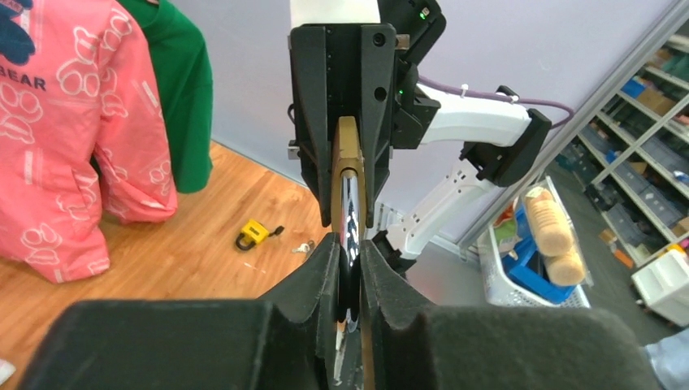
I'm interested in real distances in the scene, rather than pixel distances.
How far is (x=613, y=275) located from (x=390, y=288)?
409.7 centimetres

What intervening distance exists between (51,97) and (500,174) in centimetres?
54.9

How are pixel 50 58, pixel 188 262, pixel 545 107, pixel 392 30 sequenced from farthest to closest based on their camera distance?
pixel 545 107, pixel 188 262, pixel 50 58, pixel 392 30

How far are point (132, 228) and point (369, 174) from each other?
0.56 meters

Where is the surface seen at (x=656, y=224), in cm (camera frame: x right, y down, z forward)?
(328.0, 27.9, 371.4)

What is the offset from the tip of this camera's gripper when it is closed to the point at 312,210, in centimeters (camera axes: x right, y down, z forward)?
(-9.1, 1.1, 68.7)

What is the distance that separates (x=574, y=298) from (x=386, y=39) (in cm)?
91.1

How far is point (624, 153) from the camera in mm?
4275

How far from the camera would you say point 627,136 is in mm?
4348

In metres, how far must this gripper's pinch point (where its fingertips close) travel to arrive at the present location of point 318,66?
0.12

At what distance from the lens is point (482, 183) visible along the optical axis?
538mm

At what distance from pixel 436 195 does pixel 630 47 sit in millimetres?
497

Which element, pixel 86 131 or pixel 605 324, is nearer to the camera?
pixel 605 324

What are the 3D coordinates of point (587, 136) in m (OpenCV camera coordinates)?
(3.401, -0.900, 5.001)

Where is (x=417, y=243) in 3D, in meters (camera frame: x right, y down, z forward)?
(0.115, 0.078, 0.610)

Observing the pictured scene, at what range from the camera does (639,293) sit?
3130 millimetres

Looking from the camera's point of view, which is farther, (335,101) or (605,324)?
(335,101)

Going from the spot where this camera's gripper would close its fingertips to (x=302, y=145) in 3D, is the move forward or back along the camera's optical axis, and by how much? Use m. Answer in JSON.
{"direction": "forward", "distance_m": 0.097}

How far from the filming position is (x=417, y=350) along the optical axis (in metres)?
0.04

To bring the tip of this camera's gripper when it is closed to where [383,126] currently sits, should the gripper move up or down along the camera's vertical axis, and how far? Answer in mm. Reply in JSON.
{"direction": "up", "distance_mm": 67}

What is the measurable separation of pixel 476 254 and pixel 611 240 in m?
3.86

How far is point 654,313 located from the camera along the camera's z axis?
3.06m

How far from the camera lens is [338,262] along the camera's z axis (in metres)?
0.12

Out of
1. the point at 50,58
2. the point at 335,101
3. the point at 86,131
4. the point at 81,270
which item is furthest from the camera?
the point at 81,270

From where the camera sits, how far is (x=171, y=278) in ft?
1.85

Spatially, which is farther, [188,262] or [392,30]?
[188,262]

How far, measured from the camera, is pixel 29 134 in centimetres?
36.6
